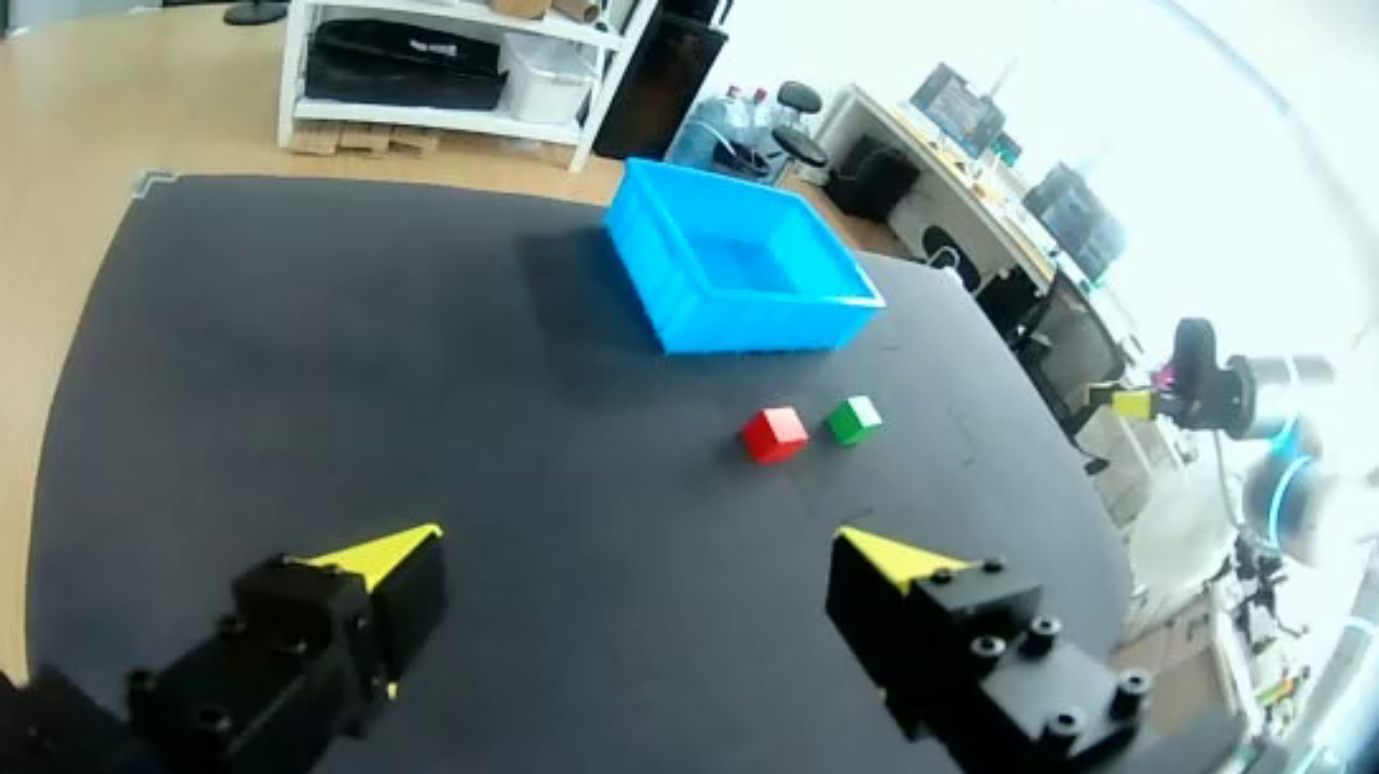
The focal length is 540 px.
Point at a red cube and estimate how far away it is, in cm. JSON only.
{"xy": [773, 435], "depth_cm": 36.0}
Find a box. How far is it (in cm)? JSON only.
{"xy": [745, 321], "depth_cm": 40.6}
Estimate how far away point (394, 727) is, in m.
0.170
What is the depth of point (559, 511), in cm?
28.3
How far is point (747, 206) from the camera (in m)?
0.535
